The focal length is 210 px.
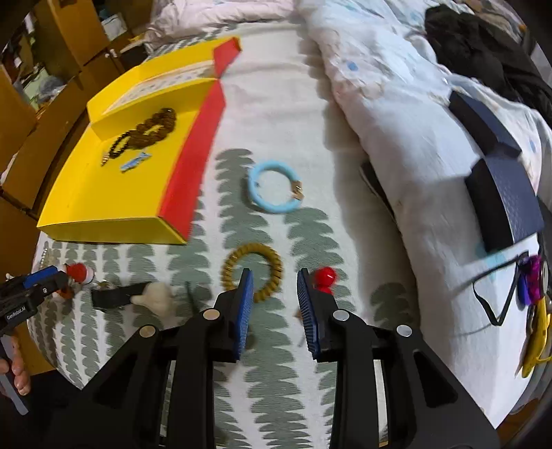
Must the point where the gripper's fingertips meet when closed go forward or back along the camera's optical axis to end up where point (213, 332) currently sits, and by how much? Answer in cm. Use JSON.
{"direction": "back", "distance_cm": 5.9}

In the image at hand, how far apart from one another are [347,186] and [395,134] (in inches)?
3.40

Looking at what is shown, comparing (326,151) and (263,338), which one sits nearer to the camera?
(263,338)

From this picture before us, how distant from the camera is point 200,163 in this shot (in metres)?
0.238

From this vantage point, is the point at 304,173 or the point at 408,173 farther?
the point at 304,173

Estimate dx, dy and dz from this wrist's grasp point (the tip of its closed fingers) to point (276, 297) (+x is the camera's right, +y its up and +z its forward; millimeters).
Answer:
(3, -32, 56)

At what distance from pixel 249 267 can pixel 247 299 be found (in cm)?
10.5

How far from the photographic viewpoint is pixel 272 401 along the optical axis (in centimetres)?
14.4

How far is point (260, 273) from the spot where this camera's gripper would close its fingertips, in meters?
0.069

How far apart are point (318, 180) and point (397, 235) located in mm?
113

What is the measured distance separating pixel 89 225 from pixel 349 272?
29.0 centimetres

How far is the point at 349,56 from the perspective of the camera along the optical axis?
0.888 feet

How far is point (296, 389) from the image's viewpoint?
0.147 m

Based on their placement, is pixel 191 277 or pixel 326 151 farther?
pixel 326 151

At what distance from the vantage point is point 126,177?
0.268 meters

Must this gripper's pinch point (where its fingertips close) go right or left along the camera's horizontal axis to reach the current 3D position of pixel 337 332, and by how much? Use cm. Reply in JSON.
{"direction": "right", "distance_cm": 2.4}

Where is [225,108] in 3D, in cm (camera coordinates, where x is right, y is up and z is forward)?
(-7.8, 18.8, 31.4)

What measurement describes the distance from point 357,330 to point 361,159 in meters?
0.237

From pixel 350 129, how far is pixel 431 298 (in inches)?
9.37

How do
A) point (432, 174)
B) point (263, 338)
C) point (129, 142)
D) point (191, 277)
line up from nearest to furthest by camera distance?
point (432, 174) → point (263, 338) → point (191, 277) → point (129, 142)

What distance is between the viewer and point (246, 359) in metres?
0.165

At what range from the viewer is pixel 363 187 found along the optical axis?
24.0cm

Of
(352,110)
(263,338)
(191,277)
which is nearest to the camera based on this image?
(263,338)

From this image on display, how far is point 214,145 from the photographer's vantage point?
0.889 ft

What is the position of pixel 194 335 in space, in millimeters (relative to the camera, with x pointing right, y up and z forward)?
(-27, -40, 64)

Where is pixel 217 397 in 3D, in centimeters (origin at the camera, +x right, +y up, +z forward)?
(-5.3, -16.8, 14.9)

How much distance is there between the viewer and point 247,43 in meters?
0.458
